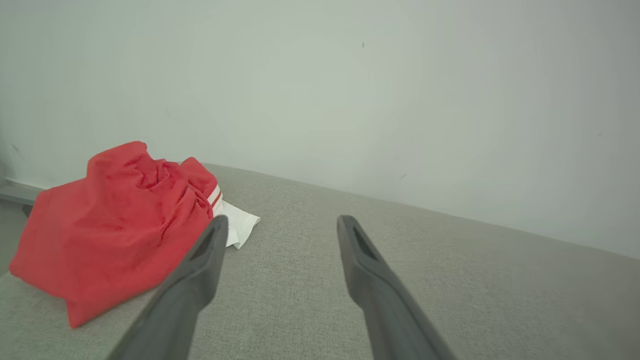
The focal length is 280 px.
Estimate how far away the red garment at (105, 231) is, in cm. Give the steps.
Real size: about 16.8 cm
Opposite edges: (50, 293), (168, 162)
Size in pixels = sqrt((168 - 50)^2 + (293 - 162)^2) = 176 px
Depth = focal length * real size / size in pixels = 280 * 16.8 / 176 = 26.7 cm
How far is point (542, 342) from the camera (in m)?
0.26
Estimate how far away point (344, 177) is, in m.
0.66
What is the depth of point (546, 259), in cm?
39.8
